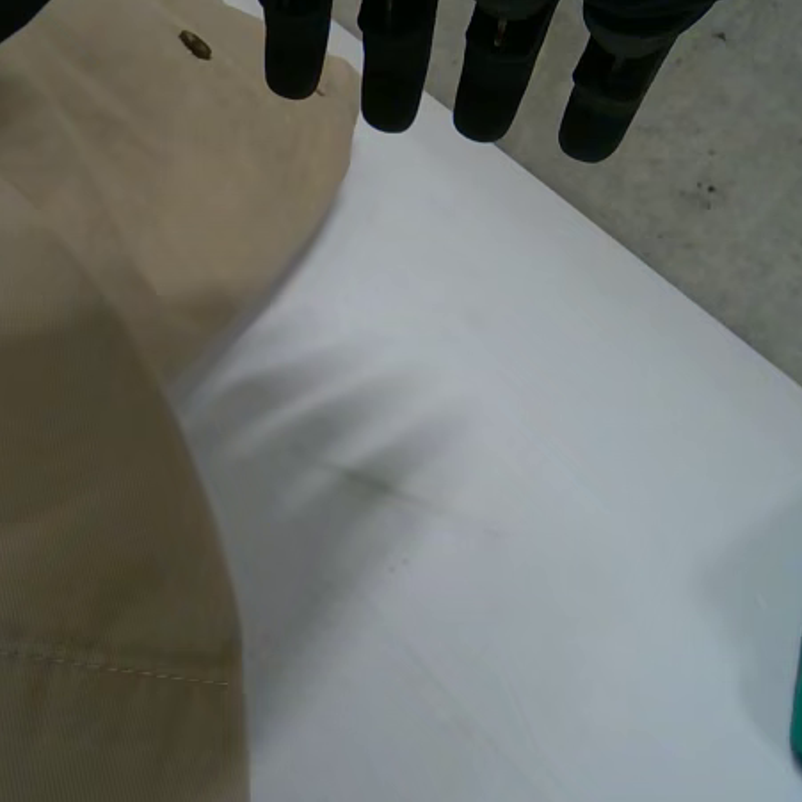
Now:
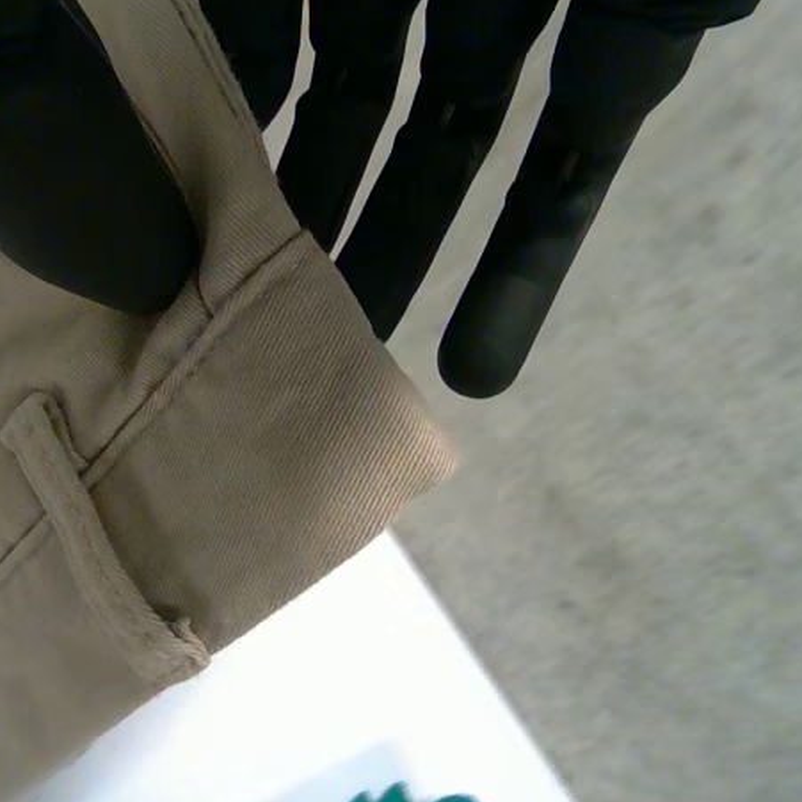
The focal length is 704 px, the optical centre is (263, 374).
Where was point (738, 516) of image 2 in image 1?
out of view
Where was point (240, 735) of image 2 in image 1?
[667, 484]
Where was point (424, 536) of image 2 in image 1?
[742, 296]
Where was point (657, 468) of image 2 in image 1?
out of view
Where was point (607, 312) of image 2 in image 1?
out of view
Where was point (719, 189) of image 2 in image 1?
out of view
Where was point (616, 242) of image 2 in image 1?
out of view
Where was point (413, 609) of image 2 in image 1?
[758, 374]
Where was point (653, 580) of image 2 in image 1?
out of view
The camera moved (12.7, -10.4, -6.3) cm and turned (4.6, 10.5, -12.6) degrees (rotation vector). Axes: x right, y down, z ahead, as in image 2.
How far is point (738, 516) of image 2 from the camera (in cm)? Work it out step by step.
In image 1: out of view, so can't triangulate
Depth by eye ≈ 57.0 cm
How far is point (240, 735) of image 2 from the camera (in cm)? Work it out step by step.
In image 1: (667, 484)
Lens distortion: small
With the camera's turn undone = (667, 484) rotated by (-4.6, -10.5, 12.6) degrees = (480, 599)
Shift in x = 480 - 240 = 240 px
Pixels from centre = 480 - 263 = 217 px
Depth = (focal length * move right - pixels from centre * move ahead) / shift = (704 * 12.7 - 217 * (-6.3)) / 240 = (8940.8 - (-1367.1)) / 240 = 10307.9 / 240 = 42.9 cm
